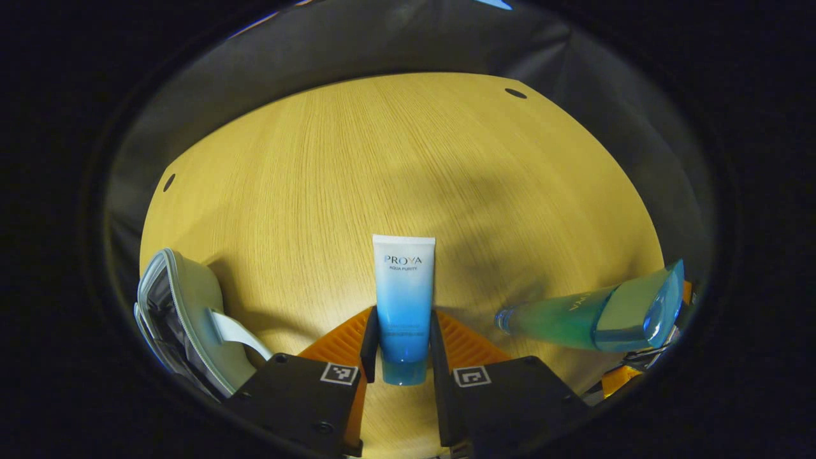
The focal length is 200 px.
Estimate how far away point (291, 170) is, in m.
0.195
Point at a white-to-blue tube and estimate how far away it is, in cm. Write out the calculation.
Pixel: (404, 306)
Edge pixels: (376, 310), (431, 311)
Span in the image = sqrt((431 - 376)**2 + (311 - 310)**2) = 55 px
Real span ~ 3.4 cm
Distance = focal length * real span / span in the image = 200 * 3.4 / 55 = 12.4 cm
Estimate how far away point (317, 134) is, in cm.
21.9
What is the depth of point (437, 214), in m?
0.180
